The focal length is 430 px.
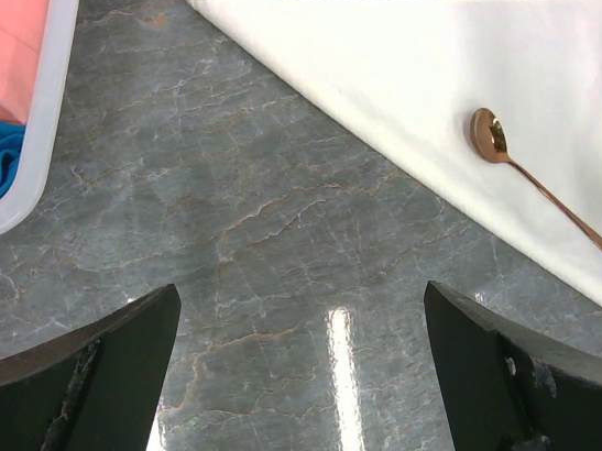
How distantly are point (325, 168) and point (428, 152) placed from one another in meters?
0.10

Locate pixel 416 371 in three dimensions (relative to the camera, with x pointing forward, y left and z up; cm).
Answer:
(35.2, -9.6, -12.1)

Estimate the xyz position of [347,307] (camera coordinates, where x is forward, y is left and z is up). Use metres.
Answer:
(0.348, -0.038, -0.067)

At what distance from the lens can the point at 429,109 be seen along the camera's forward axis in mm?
389

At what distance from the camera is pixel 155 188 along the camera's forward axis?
13.01 inches

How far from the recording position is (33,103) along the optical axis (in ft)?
0.74

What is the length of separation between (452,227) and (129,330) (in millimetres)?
324

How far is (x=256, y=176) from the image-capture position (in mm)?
348

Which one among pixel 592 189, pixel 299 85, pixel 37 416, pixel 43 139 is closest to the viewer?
pixel 37 416

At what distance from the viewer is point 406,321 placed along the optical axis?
35.7 centimetres

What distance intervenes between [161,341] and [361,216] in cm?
25.3

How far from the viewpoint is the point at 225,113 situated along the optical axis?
1.150ft

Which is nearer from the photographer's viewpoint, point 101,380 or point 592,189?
point 101,380

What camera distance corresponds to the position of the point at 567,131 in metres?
0.42

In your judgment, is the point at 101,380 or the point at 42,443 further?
the point at 101,380

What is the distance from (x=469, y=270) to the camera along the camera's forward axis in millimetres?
376

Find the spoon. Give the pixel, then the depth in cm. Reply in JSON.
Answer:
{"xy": [486, 138], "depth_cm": 37.5}

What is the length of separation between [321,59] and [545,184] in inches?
9.41

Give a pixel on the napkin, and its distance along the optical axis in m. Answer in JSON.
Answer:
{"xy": [521, 75], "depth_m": 0.417}
